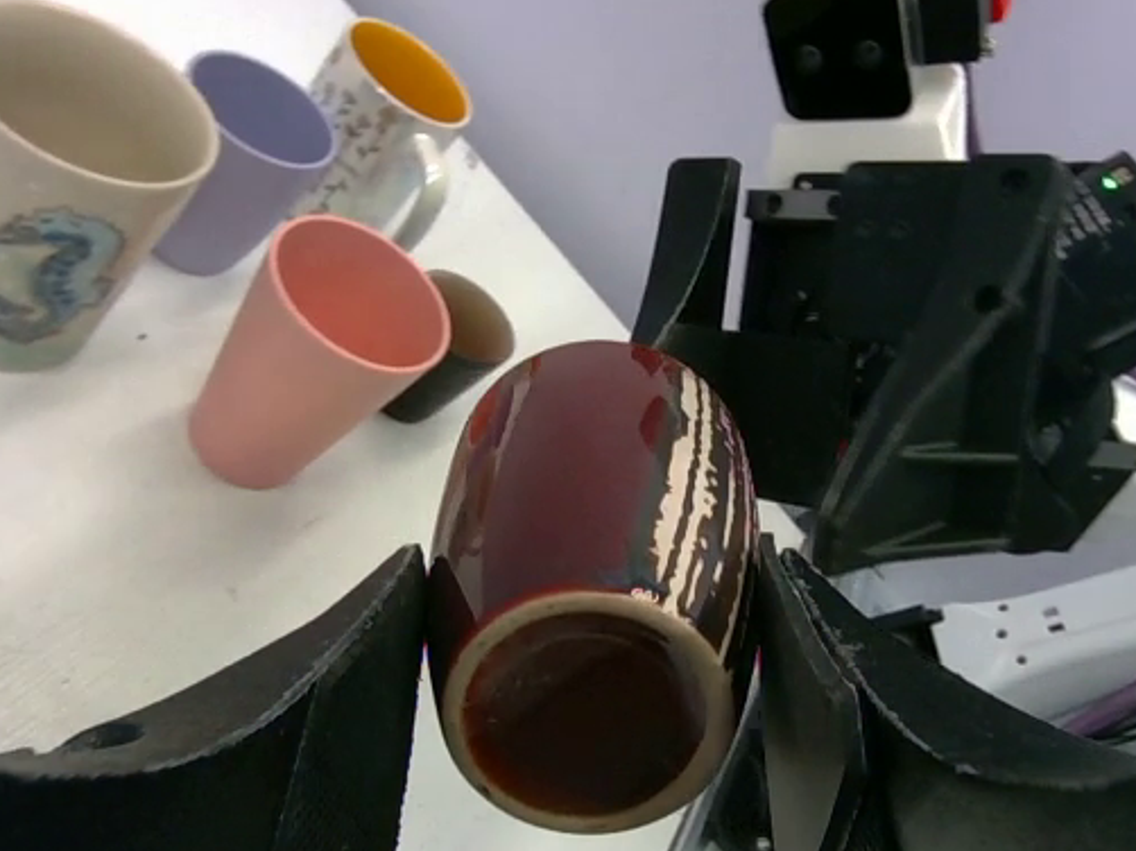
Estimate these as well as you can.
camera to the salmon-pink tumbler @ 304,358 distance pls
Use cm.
36.9 cm.
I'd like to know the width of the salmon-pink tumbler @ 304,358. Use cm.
Somewhere near 7.6 cm.
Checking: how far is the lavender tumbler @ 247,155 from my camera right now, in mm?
Roughly 425 mm.
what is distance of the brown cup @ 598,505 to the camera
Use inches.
That's 5.1 in.
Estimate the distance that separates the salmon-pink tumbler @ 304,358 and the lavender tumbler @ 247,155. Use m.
Just about 0.129 m.
